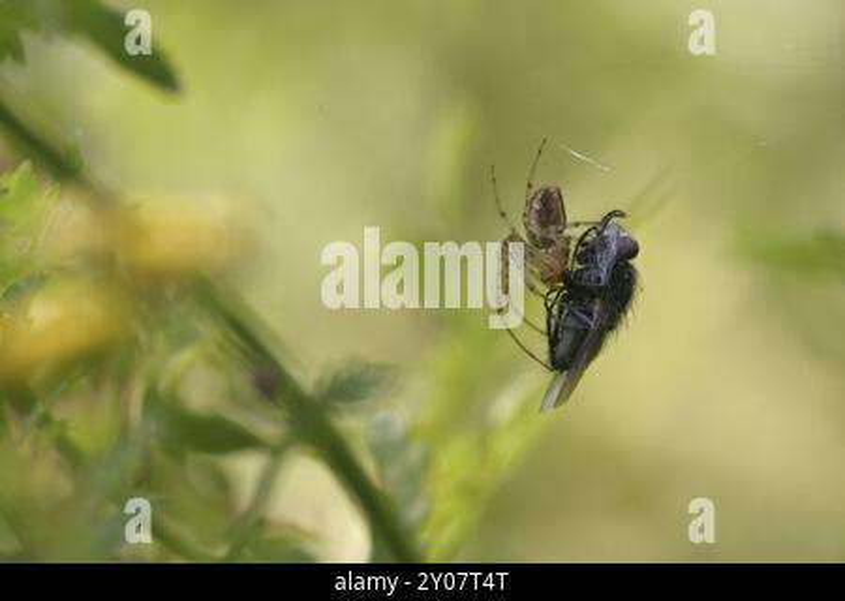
Relative to the camera, the green leaf seen at (x=199, y=431) sits at a depth of 127 millimetres.
The green stem seen at (x=312, y=423) is approximately 2 millimetres in width.
From the look of it, the serrated leaf seen at (x=353, y=382) is 133 millimetres from the camera.
In this image, the depth of the green stem seen at (x=312, y=423) is roughly 130 millimetres.
